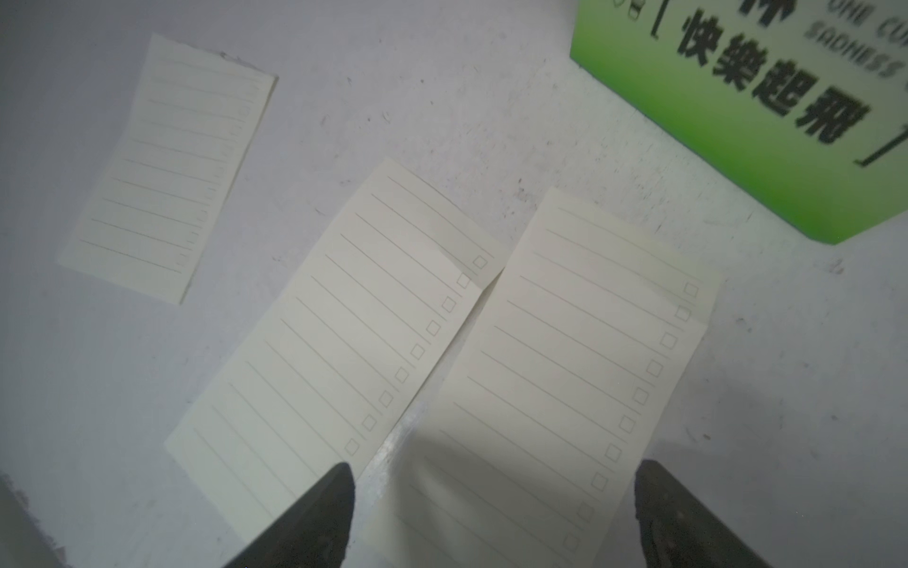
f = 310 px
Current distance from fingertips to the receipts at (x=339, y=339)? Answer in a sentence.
The gap between the jaw tips and the receipts at (x=339, y=339) is about 72 millimeters.

